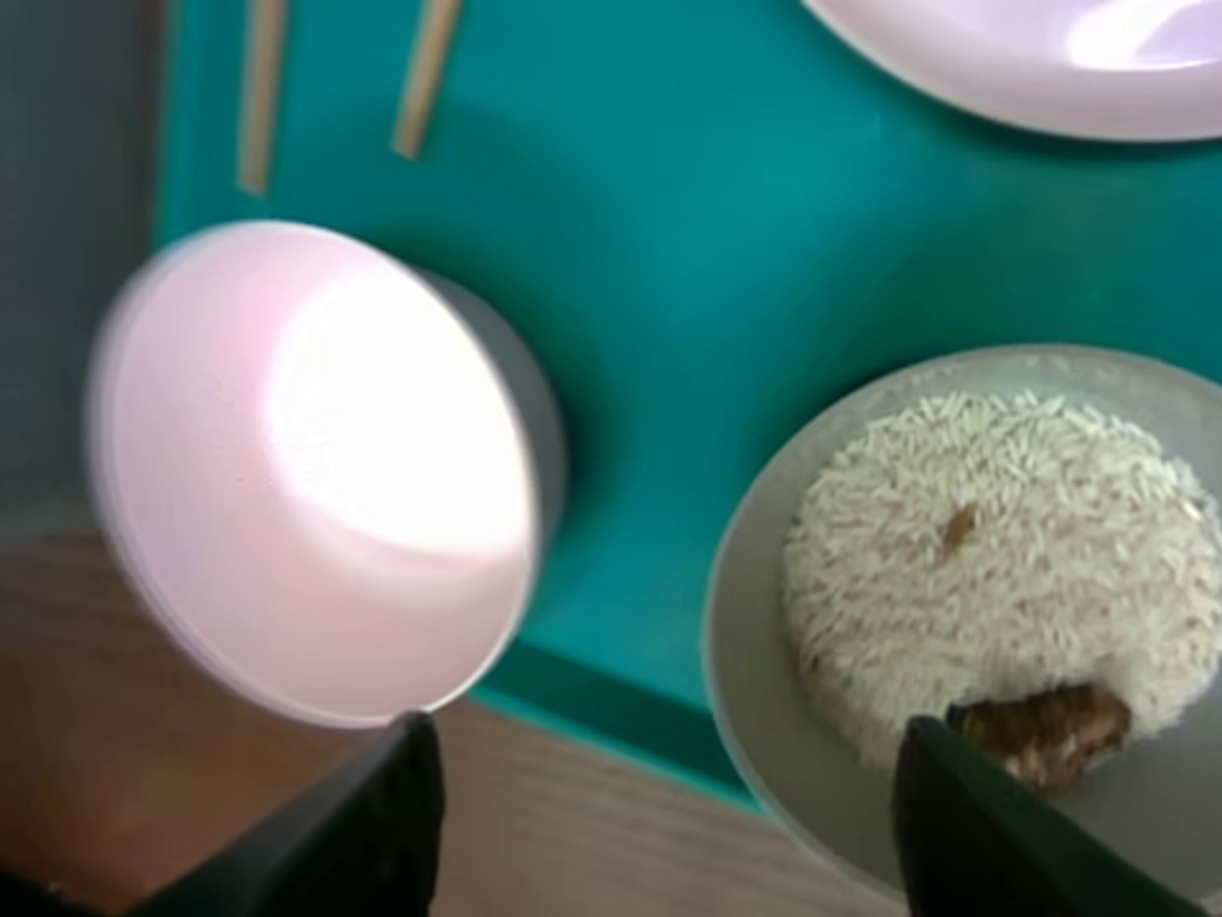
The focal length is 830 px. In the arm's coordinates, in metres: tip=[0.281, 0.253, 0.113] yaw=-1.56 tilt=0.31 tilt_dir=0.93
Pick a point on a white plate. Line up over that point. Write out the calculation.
White plate: at (1083, 67)
Where the gripper would land: (769, 520)
Error right in the image ≈ 0.058 m
Error up in the image ≈ 0.094 m
Image right, in the arm's axes = (cos(yaw), sin(yaw)) = (cos(-1.56), sin(-1.56)) = (0.011, -1.000)
Image up, in the arm's axes = (-sin(yaw), cos(yaw)) = (1.000, 0.011)
Move = error right · image right + error up · image up = 0.058 · (0.011, -1.000) + 0.094 · (1.000, 0.011) = (0.095, -0.057) m
Target = tip + move = (0.281, 0.253) + (0.095, -0.057) = (0.376, 0.196) m
Distance to move = √(0.095² + (-0.057)²) = 0.111 m
Already lined up (within 0.02 m)? 0.111 ≥ 0.02, so no
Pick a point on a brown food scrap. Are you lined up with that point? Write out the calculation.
Brown food scrap: at (1055, 729)
Where the gripper would land: (769, 520)
Error right in the image ≈ 0.064 m
Error up in the image ≈ -0.042 m
Image right, in the arm's axes = (cos(yaw), sin(yaw)) = (cos(-1.56), sin(-1.56)) = (0.011, -1.000)
Image up, in the arm's axes = (-sin(yaw), cos(yaw)) = (1.000, 0.011)
Move = error right · image right + error up · image up = 0.064 · (0.011, -1.000) + (-0.042) · (1.000, 0.011) = (-0.041, -0.064) m
Target = tip + move = (0.281, 0.253) + (-0.041, -0.064) = (0.240, 0.189) m
Distance to move = √((-0.041)² + (-0.064)²) = 0.076 m
Lined up (within 0.02 m)? 0.076 ≥ 0.02, so no
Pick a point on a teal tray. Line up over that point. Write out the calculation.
Teal tray: at (742, 227)
Where the gripper would land: (769, 520)
Error right in the image ≈ -0.013 m
Error up in the image ≈ 0.062 m
Image right, in the arm's axes = (cos(yaw), sin(yaw)) = (cos(-1.56), sin(-1.56)) = (0.011, -1.000)
Image up, in the arm's axes = (-sin(yaw), cos(yaw)) = (1.000, 0.011)
Move = error right · image right + error up · image up = -0.013 · (0.011, -1.000) + 0.062 · (1.000, 0.011) = (0.062, 0.014) m
Target = tip + move = (0.281, 0.253) + (0.062, 0.014) = (0.343, 0.267) m
Distance to move = √(0.062² + 0.014²) = 0.064 m
Already lined up (within 0.02 m)? 0.064 ≥ 0.02, so no
